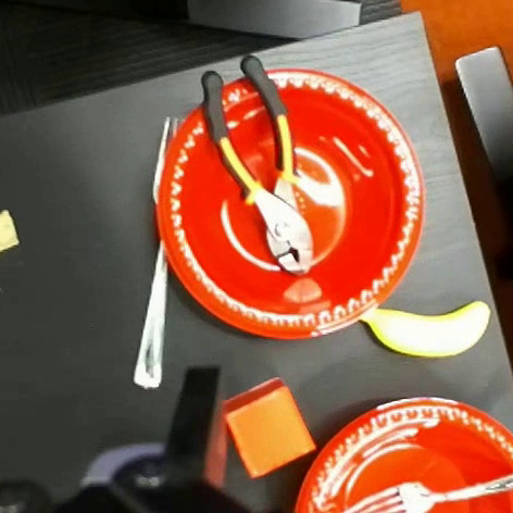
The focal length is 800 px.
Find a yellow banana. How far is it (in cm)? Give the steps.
Pixel: (432, 330)
Opposite edges: (373, 335), (487, 327)
Size in the image = √((487 − 373)² + (335 − 327)²) = 114 px
Actual size ≈ 8.4 cm
Depth = focal length × actual size / size in the image = 800 × 8.4 / 114 = 58.9 cm
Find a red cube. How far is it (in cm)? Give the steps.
Pixel: (268, 427)
Opposite edges: (247, 390), (284, 465)
Size in the image = √((284 − 247)² + (465 − 390)²) = 84 px
Actual size ≈ 5.7 cm
Depth = focal length × actual size / size in the image = 800 × 5.7 / 84 = 54.3 cm
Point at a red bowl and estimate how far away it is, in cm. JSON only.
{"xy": [480, 434], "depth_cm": 55.8}
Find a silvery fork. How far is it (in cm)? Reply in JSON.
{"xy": [413, 499], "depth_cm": 57.7}
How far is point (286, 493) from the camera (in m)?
0.594
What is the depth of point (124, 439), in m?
0.578
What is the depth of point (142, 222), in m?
0.568
